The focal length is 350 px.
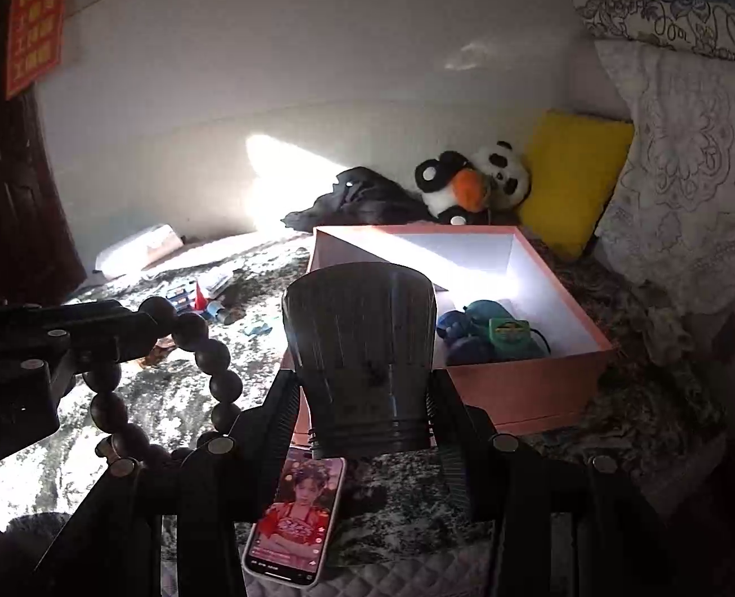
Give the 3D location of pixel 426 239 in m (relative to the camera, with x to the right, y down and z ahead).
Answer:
(0.096, -0.096, 0.557)

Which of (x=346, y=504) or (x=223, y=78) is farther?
(x=223, y=78)

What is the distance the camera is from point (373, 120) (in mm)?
830

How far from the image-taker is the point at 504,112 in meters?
0.85

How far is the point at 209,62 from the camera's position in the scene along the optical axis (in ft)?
2.21

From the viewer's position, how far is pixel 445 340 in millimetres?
484

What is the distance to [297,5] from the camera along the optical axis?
62.9cm

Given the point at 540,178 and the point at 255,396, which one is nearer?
the point at 255,396

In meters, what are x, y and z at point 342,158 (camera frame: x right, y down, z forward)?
(-0.066, -0.376, 0.875)

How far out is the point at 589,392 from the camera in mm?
330

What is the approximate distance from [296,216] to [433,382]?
82.2cm

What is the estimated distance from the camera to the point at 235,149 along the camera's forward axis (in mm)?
814

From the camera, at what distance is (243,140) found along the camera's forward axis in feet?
2.64

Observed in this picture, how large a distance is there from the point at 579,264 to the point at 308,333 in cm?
78.7

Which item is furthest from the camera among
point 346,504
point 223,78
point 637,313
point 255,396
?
point 223,78

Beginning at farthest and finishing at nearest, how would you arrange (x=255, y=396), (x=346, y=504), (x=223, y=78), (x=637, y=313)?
(x=223, y=78), (x=637, y=313), (x=255, y=396), (x=346, y=504)

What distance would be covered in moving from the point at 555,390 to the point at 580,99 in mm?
893

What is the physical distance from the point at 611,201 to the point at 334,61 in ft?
2.49

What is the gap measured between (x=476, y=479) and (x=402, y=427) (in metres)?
0.04

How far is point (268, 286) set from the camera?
64.0 cm

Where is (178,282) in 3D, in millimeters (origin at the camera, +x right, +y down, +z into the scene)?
(-405, -32, 666)

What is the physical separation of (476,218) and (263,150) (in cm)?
57.4
